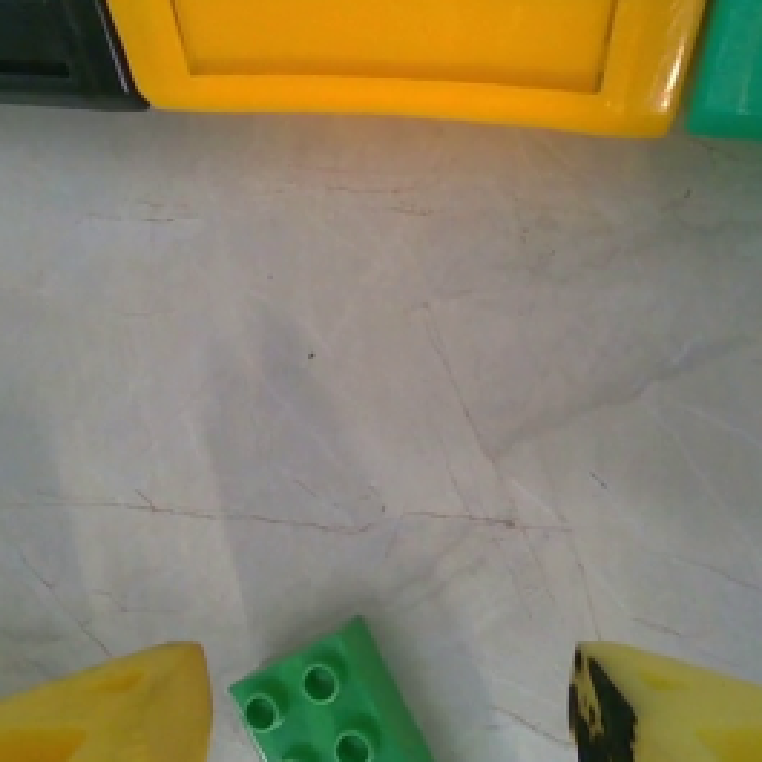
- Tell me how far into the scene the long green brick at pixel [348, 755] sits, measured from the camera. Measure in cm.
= 16.0
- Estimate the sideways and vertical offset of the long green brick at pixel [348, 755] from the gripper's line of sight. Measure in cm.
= left by 0.8, down by 6.8
